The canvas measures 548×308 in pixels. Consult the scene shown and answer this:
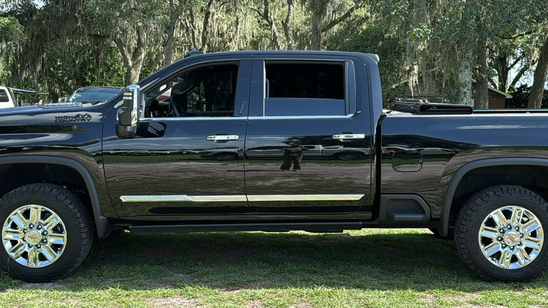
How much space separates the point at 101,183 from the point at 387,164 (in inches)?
93.1

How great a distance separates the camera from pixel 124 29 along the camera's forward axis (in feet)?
83.5

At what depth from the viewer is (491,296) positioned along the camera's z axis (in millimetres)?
4589

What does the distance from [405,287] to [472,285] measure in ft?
1.89

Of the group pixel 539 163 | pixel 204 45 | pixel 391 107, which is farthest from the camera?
pixel 204 45

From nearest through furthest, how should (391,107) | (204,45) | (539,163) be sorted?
(539,163) < (391,107) < (204,45)

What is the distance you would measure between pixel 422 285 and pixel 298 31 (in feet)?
101

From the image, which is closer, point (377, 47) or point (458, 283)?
point (458, 283)

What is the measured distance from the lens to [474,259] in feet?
16.0

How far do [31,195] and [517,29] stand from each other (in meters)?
14.4

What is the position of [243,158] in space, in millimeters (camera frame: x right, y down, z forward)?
(-247, 33, 4859)

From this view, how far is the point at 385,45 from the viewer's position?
30.0 m

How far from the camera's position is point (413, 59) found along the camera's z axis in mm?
20777

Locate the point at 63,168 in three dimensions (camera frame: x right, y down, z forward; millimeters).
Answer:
(-1790, 121, 5138)

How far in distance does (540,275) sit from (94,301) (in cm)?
362

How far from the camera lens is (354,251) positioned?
238 inches

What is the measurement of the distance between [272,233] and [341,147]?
2394 mm

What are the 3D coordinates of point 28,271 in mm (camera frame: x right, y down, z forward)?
(-2030, 972, 4999)

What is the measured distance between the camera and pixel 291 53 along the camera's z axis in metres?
5.15

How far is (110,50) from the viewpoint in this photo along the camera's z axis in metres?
33.6

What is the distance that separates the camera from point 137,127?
491 cm

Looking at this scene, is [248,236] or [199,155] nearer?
[199,155]

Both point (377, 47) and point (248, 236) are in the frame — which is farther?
point (377, 47)
